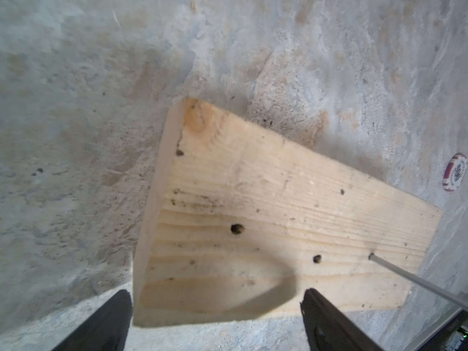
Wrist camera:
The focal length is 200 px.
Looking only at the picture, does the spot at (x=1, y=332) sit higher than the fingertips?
Nope.

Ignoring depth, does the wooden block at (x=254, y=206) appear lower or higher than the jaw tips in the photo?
Higher.

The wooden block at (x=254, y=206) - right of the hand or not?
Yep.

